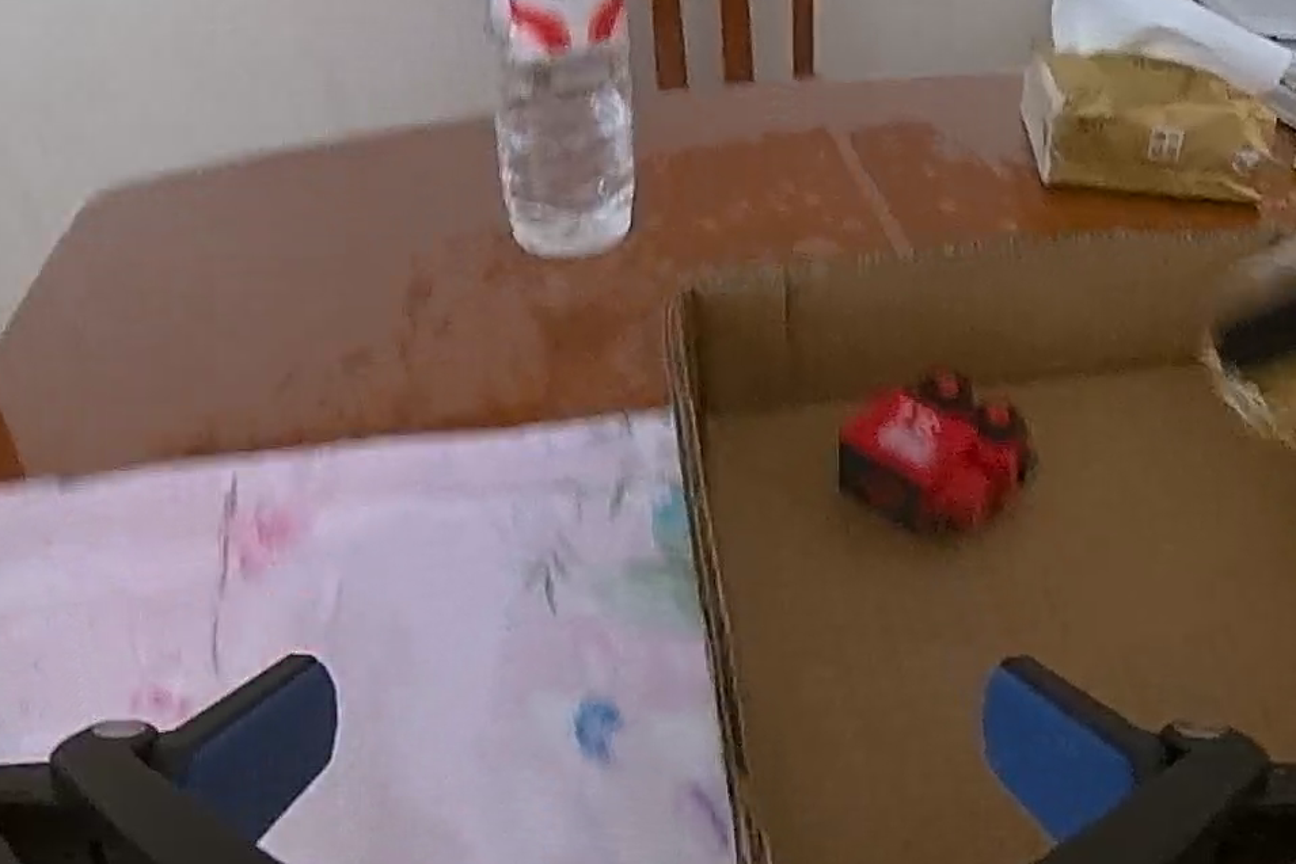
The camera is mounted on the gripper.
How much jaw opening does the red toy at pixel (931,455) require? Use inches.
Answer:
approx. 2.2 in
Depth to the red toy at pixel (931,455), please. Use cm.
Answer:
approx. 30.2 cm
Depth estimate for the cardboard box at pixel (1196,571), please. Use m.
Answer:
approx. 0.296 m
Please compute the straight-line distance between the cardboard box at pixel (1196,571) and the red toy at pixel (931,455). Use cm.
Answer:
approx. 10.1 cm
